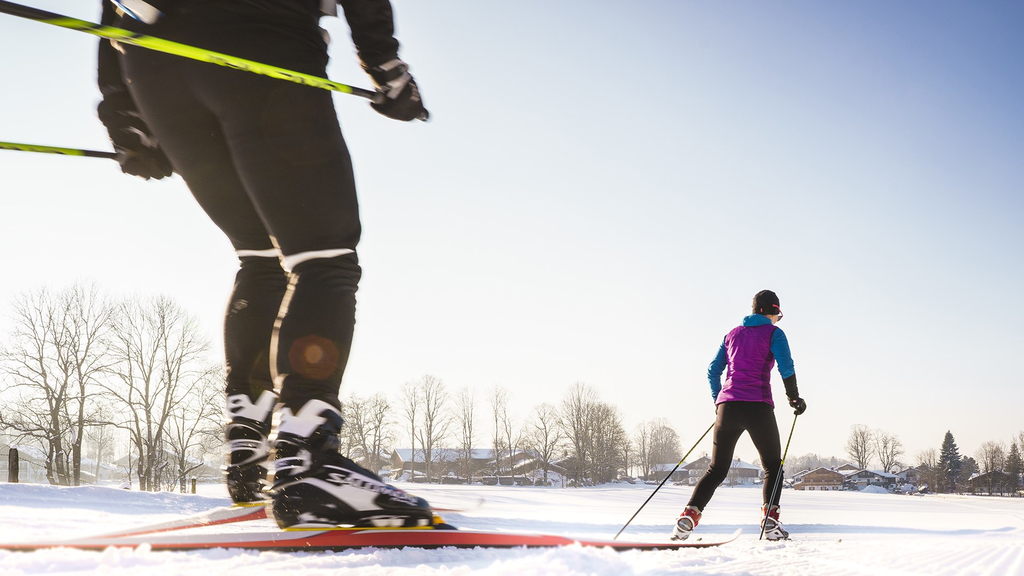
* **the black ski pants at 263,190 physical width:** 0.35 meters.
* **the black glove at 132,138 width (real):** 0.10 meters.
* **larger camera distance the black glove at 132,138 or the black ski pants at 263,190:** The black glove.
* **the black and white ski boot at 332,478 long side:** 0.31 meters.
